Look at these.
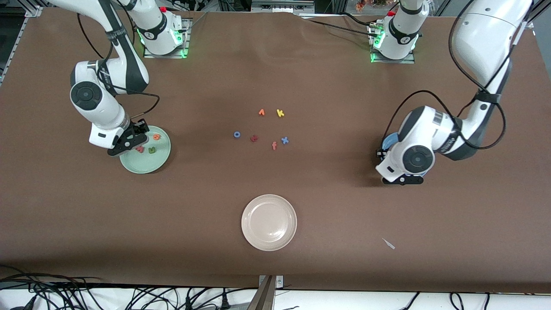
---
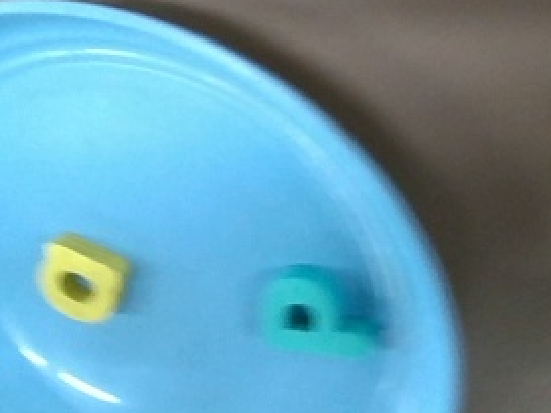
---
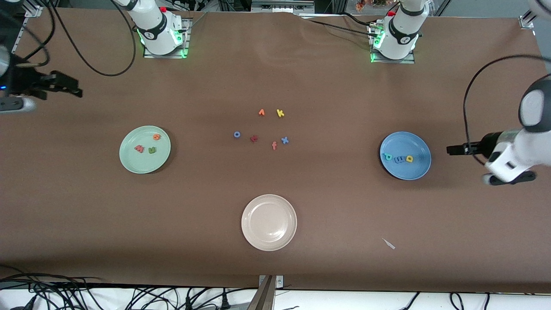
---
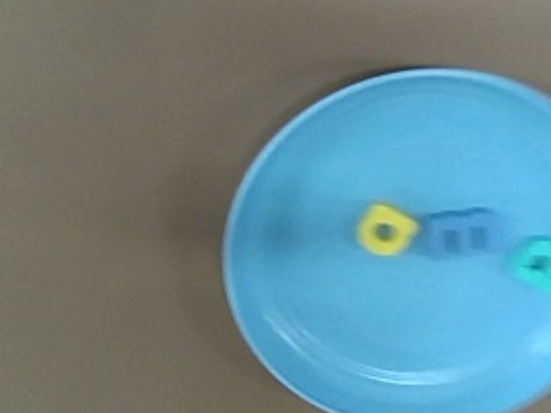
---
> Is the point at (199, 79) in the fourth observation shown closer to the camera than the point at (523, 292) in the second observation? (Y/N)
N
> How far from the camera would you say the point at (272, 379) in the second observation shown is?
0.238 m
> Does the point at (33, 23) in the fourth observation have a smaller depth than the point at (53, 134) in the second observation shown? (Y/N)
N
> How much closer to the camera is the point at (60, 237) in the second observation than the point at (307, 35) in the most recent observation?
0.129 m
